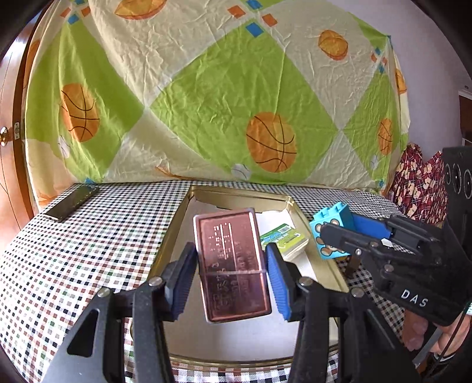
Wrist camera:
Does the copper tin @ (232, 264) measure narrower than 0.02 m?
Answer: No.
To get the gold metal tray @ (221, 197) onto the copper tin @ (232, 264), is the required image direction down or up?
Answer: down
Thinking about the gold metal tray @ (221, 197), would the copper tin @ (232, 264) need to go farther away from the camera or closer to the camera to end up in the same spot?
Answer: farther
